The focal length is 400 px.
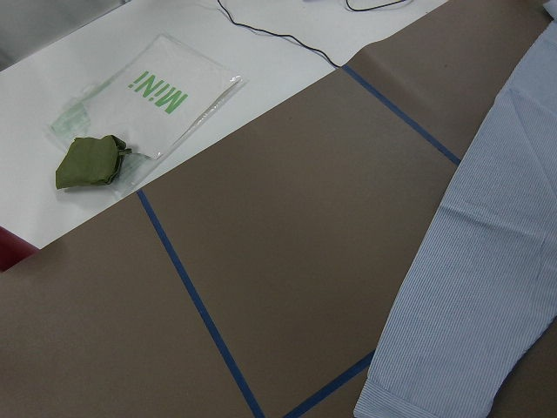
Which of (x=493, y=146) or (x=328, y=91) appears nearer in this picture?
(x=493, y=146)

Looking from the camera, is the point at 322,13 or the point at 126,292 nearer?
the point at 126,292

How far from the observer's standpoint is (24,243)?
65.6cm

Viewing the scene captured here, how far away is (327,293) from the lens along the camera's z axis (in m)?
0.51

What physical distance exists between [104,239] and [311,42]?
0.60m

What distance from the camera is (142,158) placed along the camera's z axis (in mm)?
811

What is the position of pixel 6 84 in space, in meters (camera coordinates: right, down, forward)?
(-0.684, -0.318, 1.011)

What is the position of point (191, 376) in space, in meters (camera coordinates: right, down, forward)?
(-0.106, 0.200, 0.489)

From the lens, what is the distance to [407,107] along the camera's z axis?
2.067 ft

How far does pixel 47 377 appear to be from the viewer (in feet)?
1.70

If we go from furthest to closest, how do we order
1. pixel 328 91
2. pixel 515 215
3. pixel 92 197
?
pixel 92 197
pixel 328 91
pixel 515 215

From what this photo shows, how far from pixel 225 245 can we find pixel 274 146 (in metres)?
0.18

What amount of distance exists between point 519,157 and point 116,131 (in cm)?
74.8

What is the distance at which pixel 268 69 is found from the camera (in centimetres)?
87.6

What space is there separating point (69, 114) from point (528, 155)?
35.66 inches

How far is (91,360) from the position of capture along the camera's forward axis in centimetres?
52.1

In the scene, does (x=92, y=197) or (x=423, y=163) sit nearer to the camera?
(x=423, y=163)

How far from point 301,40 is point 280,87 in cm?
14.5

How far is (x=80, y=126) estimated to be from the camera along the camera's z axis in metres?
0.89

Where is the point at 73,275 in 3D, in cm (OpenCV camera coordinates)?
(-29.8, 9.3, 58.7)

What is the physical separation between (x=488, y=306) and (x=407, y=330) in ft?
0.32

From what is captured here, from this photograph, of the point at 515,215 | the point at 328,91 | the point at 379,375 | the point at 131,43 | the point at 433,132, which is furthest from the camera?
the point at 131,43

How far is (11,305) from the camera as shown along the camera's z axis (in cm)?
58.1
